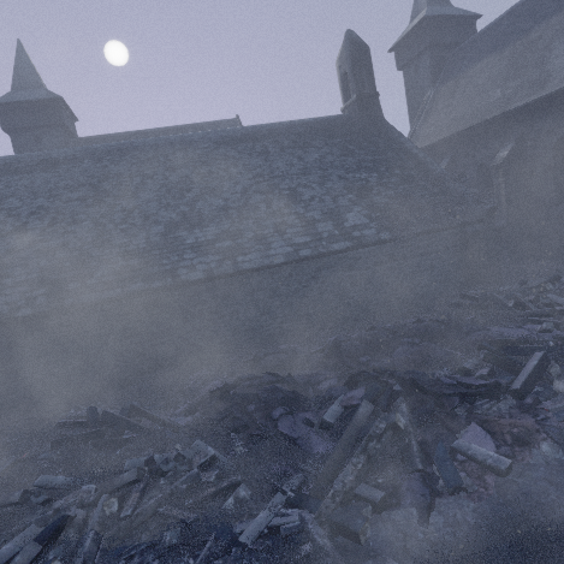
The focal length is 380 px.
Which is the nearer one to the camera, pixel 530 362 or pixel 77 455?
pixel 530 362

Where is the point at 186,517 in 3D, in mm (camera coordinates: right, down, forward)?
(-1255, 3118, 5193)

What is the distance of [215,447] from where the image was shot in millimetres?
6847

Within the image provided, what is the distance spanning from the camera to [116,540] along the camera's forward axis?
5.33 metres

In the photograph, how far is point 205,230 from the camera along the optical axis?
44.5 feet

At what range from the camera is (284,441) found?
6.56 m

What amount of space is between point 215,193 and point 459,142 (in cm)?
1405

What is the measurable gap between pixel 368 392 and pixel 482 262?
9.99m

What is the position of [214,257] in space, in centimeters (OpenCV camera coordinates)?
(-221, -81, 1270)

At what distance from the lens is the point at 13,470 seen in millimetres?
7595

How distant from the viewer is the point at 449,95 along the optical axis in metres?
22.9

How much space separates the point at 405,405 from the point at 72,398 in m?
9.79

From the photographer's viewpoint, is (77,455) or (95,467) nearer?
(95,467)

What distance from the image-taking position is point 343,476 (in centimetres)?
529

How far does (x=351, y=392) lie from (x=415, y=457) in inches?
73.8

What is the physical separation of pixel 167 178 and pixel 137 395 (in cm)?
884

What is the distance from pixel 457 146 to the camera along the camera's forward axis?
2077cm

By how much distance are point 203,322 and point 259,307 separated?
6.07ft

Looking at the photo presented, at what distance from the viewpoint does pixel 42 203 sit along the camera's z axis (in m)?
14.4

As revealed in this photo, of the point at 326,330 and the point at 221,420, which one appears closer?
the point at 221,420

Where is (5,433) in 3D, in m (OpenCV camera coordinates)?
(-6.90, 3.77, 9.82)

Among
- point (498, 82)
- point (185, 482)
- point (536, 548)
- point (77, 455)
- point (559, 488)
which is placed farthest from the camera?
point (498, 82)

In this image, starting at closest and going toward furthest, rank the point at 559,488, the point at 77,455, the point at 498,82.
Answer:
the point at 559,488, the point at 77,455, the point at 498,82
